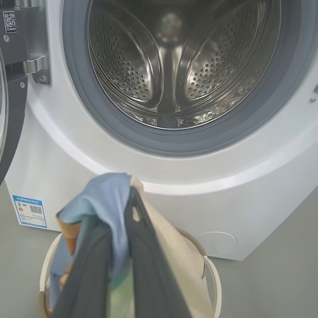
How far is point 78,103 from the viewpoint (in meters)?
0.313

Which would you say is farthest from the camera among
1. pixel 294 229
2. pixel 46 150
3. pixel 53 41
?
pixel 294 229

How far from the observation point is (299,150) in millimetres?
366

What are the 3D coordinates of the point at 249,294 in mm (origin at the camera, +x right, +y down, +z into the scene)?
(205, 311, 533)

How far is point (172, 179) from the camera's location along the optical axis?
0.416 meters

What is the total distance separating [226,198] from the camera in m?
0.428

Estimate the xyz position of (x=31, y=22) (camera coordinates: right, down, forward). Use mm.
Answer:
(-143, -155, 222)

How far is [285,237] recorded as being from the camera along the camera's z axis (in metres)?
0.703

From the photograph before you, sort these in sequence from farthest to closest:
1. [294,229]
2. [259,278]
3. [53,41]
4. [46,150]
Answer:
[294,229] → [259,278] → [46,150] → [53,41]

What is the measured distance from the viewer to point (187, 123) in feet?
1.265

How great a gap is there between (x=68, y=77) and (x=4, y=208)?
43.4 centimetres

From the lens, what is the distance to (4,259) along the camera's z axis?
0.428 meters

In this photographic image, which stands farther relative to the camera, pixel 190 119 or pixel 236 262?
pixel 236 262

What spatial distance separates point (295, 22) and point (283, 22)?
0.015m

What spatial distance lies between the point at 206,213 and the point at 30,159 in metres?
0.351

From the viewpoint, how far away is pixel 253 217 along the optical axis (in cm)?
46.3

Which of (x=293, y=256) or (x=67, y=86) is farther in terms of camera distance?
(x=293, y=256)

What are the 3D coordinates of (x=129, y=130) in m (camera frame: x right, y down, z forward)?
(-0.048, -0.046, 0.349)

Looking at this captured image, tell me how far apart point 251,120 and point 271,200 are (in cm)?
17.2

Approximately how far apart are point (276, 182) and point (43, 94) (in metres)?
0.406

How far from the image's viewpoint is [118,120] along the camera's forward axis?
338 millimetres

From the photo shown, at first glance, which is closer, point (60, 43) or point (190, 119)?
point (60, 43)

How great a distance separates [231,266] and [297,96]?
0.435 m
